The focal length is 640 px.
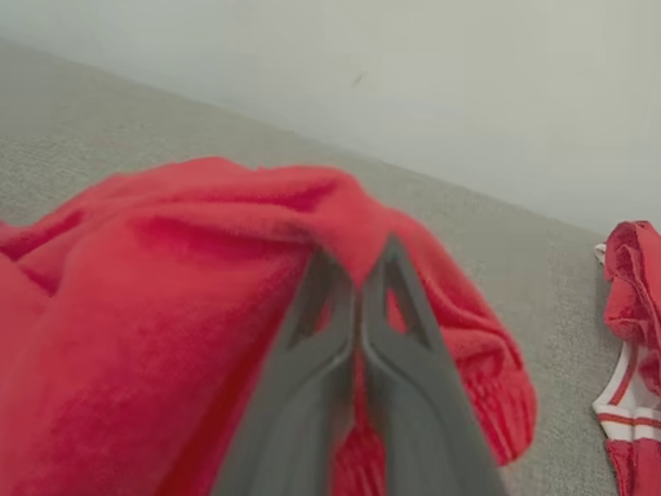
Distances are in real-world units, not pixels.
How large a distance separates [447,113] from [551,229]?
0.593 ft

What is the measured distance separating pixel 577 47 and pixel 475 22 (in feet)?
0.265

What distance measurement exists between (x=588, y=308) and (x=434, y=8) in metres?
0.282

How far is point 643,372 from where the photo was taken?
269 mm

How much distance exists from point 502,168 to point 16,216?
0.382 meters

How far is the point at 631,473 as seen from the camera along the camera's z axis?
233 millimetres

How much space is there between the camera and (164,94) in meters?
0.433

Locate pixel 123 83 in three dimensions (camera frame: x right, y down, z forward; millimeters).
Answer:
(-139, -112, 437)

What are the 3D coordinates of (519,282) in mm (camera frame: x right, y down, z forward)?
(101, 18, 329)

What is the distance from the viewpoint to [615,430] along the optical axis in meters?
0.249

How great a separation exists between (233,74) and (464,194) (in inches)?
10.88

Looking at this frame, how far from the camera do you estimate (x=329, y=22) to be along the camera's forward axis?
523 mm

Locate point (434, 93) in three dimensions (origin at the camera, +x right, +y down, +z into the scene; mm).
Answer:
(88, -131, 524)

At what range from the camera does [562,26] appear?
0.462 meters

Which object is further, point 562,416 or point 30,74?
point 30,74

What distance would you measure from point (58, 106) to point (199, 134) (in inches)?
3.27

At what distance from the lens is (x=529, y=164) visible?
0.527 metres

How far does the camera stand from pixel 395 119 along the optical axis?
54.8 cm

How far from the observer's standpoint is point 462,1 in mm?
478
